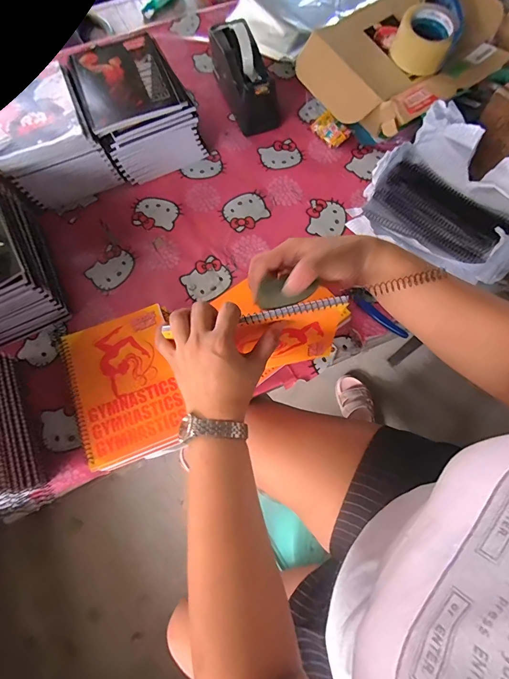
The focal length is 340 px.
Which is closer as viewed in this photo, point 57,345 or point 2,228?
point 2,228

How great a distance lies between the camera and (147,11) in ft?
4.524

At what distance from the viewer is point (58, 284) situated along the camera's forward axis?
545 mm

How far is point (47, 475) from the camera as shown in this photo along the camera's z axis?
460 mm

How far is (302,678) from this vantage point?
26.0cm

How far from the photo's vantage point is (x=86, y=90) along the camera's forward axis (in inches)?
22.34

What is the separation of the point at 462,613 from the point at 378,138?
0.727 m

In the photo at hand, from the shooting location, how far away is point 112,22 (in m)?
1.328

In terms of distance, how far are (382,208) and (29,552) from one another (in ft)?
4.409

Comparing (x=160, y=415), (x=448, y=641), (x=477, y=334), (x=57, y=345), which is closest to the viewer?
(x=448, y=641)

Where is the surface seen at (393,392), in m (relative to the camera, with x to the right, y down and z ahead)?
(0.494, 0.189, 1.207)

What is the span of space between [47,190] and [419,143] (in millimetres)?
657

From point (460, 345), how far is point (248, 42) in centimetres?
64.3

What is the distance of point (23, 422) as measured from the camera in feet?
1.516

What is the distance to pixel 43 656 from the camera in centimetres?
96.9

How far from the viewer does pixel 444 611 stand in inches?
7.88

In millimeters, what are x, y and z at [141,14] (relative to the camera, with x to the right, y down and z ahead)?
(-461, -1320, 1378)

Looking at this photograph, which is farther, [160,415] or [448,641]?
[160,415]

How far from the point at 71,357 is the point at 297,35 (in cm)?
74.2

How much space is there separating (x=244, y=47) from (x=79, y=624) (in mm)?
1481

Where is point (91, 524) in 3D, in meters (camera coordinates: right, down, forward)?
(-0.507, 0.574, 1.055)

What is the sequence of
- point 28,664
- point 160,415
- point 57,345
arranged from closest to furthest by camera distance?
point 160,415 → point 57,345 → point 28,664
